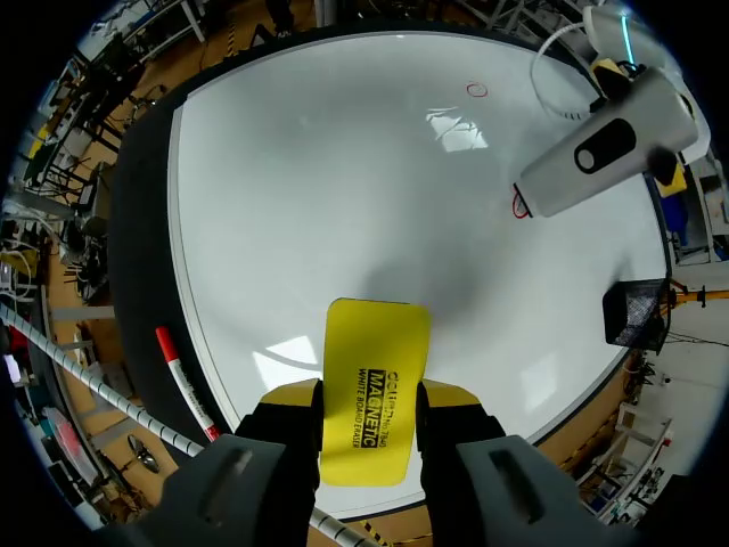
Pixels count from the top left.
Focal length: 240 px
### Give me the range from the camera to the yellow eraser at (376, 381).
[A] 62 mm
[B] 100 mm
[C] 38 mm
B

### Depth estimate for the spot at (299, 207), please.
[A] 311 mm
[B] 188 mm
[C] 512 mm
[D] 843 mm
B

### What's the distance from my viewpoint to the spot at (309, 400)?
[A] 160 mm
[B] 85 mm
B

### How far is the spot at (179, 274) from me, looking through this camera?
[A] 179 mm
[B] 284 mm
A

### Where along the depth axis is the spot at (319, 168), counting from the camera?
[A] 119 mm
[B] 191 mm
B

### Let me know the depth of the spot at (516, 156).
[A] 115 mm
[B] 204 mm
[C] 37 mm
[D] 65 mm
B

